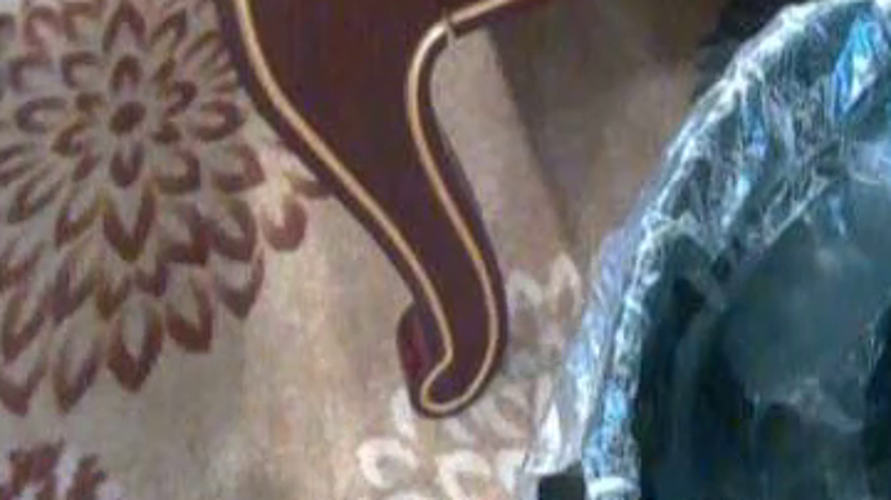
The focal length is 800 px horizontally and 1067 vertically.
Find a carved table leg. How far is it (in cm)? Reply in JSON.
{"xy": [335, 33], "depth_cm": 46.4}
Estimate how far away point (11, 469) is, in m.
0.741
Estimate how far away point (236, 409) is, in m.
0.753
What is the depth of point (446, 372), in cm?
69.0
